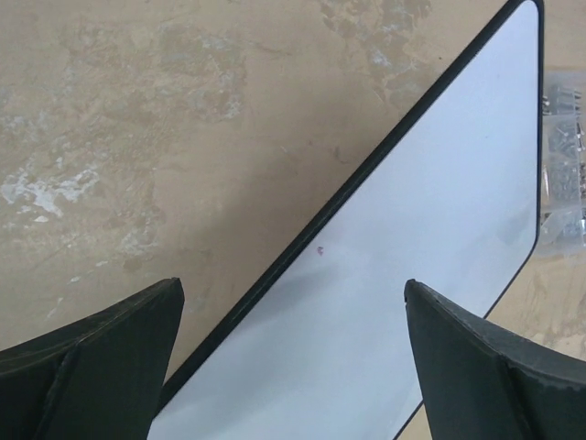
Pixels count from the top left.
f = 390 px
Question: Order point 351,352 and point 125,136 by distance to the camera: which is closest?
A: point 351,352
B: point 125,136
Answer: A

Question: depth from camera for point 38,133
A: 23in
B: 84in
C: 12in
D: 44in
Answer: C

Question: Quick one: depth of point 423,246?
A: 24in
B: 9in
C: 15in
D: 39in
Answer: B

Question: Depth to point 80,219, please.
A: 8in
B: 13in
Answer: B

Question: Need depth of point 27,364 from the camera.
A: 3in
B: 7in
C: 4in
Answer: A

Question: Tell me the distance from the camera to point 477,149.
A: 9in
B: 4in
C: 6in
Answer: A

Question: Checking: how far is point 125,136 from point 477,149?
A: 7in
B: 11in
C: 3in
D: 4in
Answer: B

